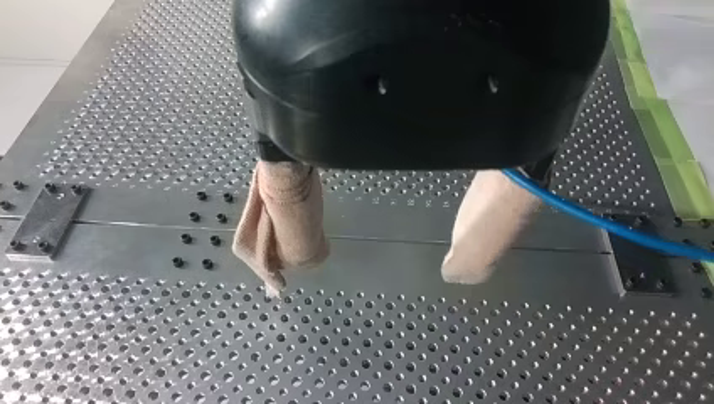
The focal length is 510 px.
Seen from the camera, of the point at x=147, y=347 and the point at x=445, y=192 the further one is the point at x=445, y=192.
A string stretched from the point at x=10, y=116 to the point at x=593, y=340 would measure 77.6 cm.
From the point at x=570, y=255 to the point at x=186, y=189 it is 42.8 cm.
The point at x=10, y=116 appears at a camera distance of 70.4 cm.
